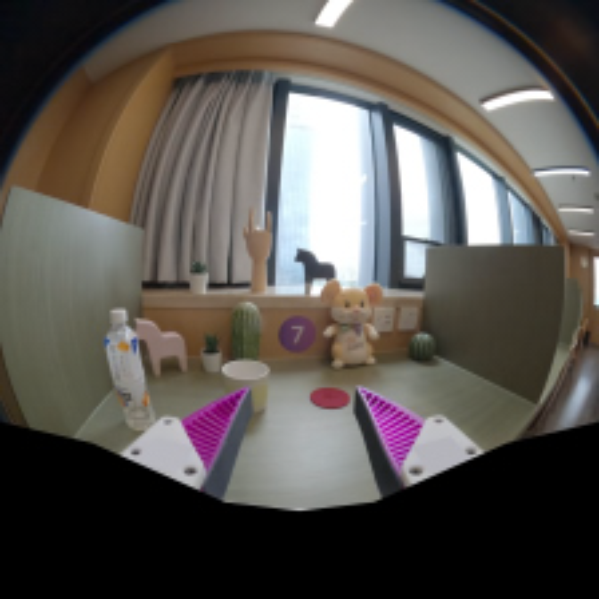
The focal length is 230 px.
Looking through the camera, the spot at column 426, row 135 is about 138.8 cm away.
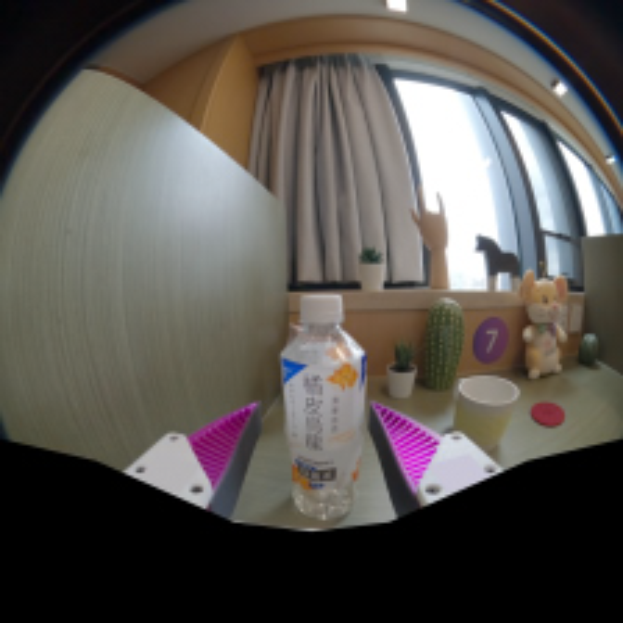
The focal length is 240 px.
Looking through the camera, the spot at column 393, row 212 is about 76.9 cm away.
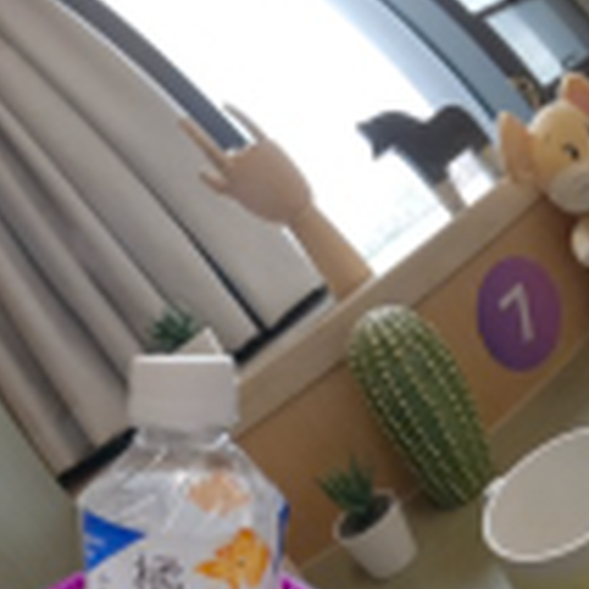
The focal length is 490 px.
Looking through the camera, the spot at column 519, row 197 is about 48.5 cm away.
